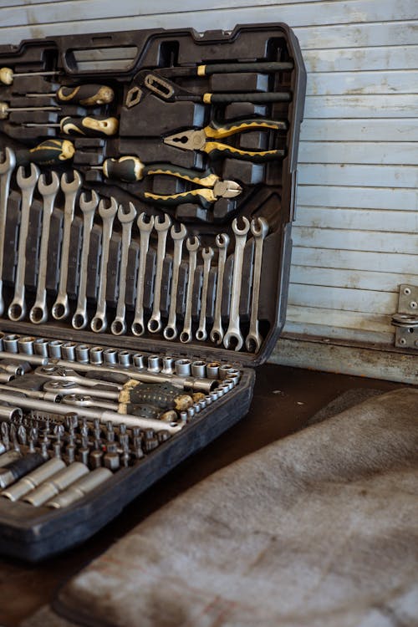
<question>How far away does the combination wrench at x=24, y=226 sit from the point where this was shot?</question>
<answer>1.45m</answer>
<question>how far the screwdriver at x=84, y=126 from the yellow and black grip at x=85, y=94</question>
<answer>0.04m</answer>
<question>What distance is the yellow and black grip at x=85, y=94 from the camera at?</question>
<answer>1.40m</answer>
